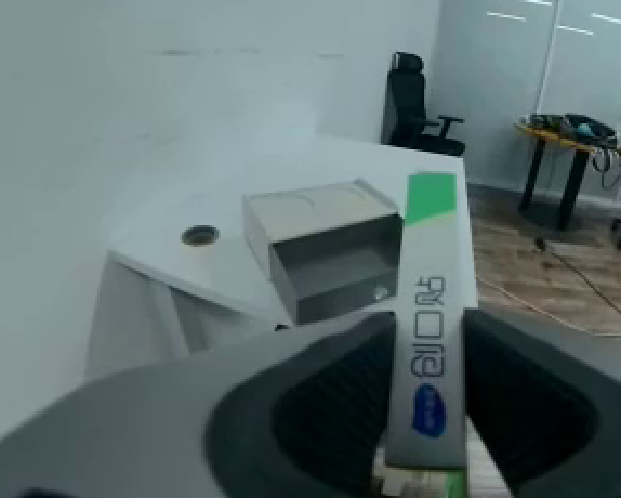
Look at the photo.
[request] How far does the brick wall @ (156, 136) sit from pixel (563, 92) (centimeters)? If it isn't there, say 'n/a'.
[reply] n/a
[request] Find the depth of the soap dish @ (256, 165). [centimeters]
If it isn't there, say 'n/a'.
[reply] n/a
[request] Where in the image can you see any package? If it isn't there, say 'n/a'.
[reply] (431, 254)
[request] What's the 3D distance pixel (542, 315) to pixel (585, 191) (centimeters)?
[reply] about 181 centimeters
